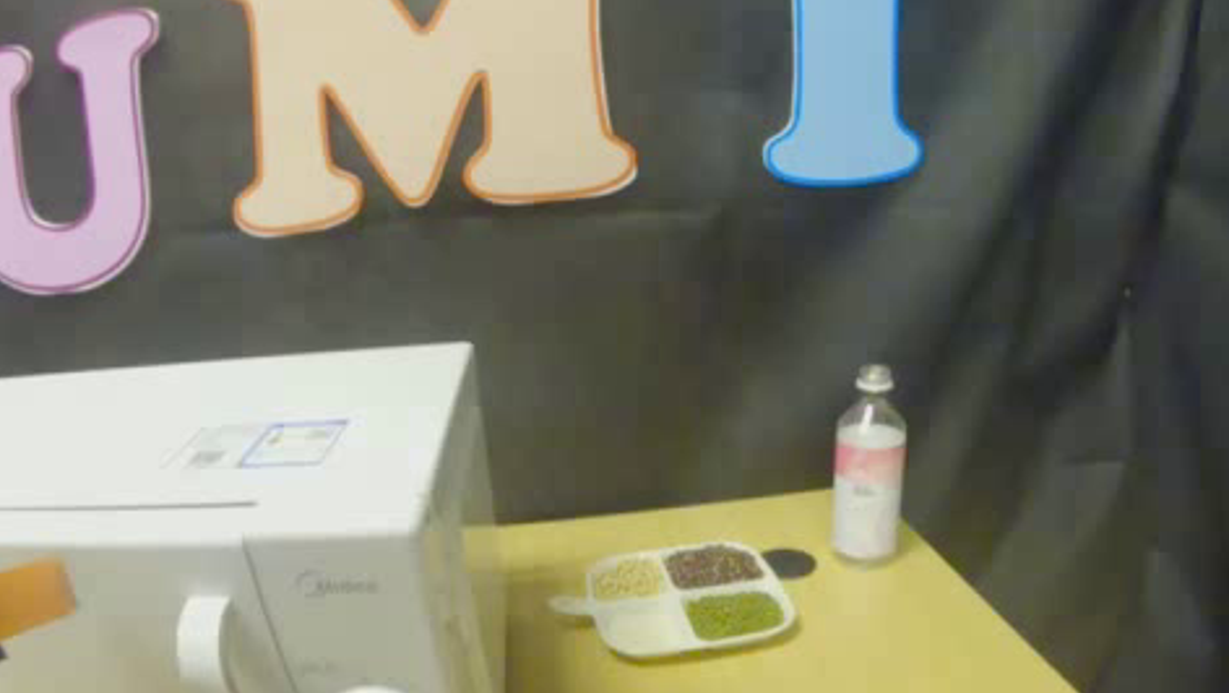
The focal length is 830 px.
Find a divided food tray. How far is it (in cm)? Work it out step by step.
Pixel: (670, 597)
Edges: (564, 613), (781, 588)
Size in pixels = √((781 − 564)² + (613 − 588)²) = 218 px
Real size ≈ 17.9 cm
Depth = focal length × real size / size in pixels = 830 × 17.9 / 218 = 68.2 cm
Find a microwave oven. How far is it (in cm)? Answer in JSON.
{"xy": [253, 493], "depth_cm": 34.2}
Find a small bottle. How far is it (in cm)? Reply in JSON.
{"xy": [868, 485], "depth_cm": 70.0}
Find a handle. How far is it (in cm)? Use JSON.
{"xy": [209, 610], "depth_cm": 30.8}
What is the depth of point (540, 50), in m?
0.662
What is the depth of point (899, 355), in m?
0.825
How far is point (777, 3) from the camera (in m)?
0.683
